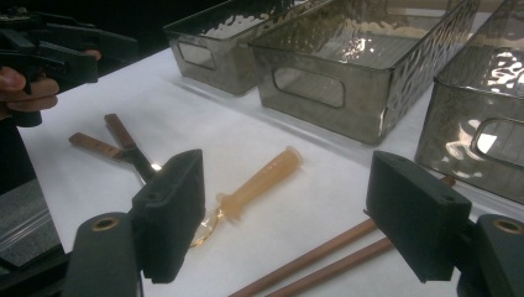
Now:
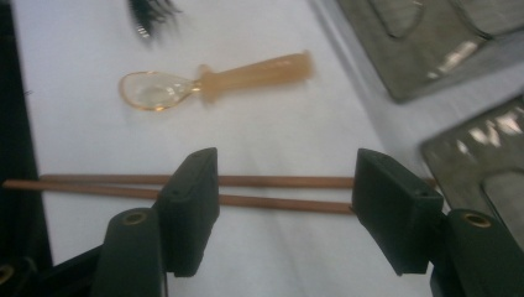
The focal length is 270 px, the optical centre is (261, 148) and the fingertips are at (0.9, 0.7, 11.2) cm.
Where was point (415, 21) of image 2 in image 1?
[343, 91]
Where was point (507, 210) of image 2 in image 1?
out of view
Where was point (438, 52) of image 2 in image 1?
[370, 102]
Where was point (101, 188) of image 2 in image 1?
out of view
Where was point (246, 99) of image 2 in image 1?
[264, 202]
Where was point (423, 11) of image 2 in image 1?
[344, 83]
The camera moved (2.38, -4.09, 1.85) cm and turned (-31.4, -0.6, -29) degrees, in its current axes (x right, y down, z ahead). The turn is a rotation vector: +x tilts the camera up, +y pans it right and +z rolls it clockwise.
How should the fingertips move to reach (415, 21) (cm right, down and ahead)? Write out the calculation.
In image 1: (343, 91)
Lens distortion: small
Corrected for the turn = (343, 91) rotated by (31.4, 0.6, 29) degrees = (434, -27)
Parallax in y = -27 - 21 = -48 px
Pixels from centre = -27 - 148 = -175 px
Depth = (focal length * move down - pixels from centre * move ahead) / parallax = (270 * (-4.09) - (-175) * 1.85) / (-48) = (-1104.3 - (-323.75)) / (-48) = -780.55 / (-48) = 16.3 cm
Right of the camera ~ 9.5 cm
Down from the camera ~ -7.7 cm
Offset = (right, down, depth) - fingertips = (9.5, -7.7, 16.3) - (0.9, 0.7, 11.2) = (8.6, -8.4, 5.1) cm
If I closed now, would that point be between the fingertips? no
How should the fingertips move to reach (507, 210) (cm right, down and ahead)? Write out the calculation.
In image 1: out of view, so can't triangulate
Depth by eye ~ 14.6 cm
Right of the camera = (x - centre x) * depth / focal length = (507 - 261) * 14.6 / 270 = 13.3 cm
Down from the camera = (y - centre y) * depth / focal length = (210 - 148) * 14.6 / 270 = 3.4 cm
Offset = (right, down, depth) - fingertips = (13.3, 3.4, 14.6) - (0.9, 0.7, 11.2) = (12.4, 2.7, 3.4) cm
If I closed now, would that point be between the fingertips? no
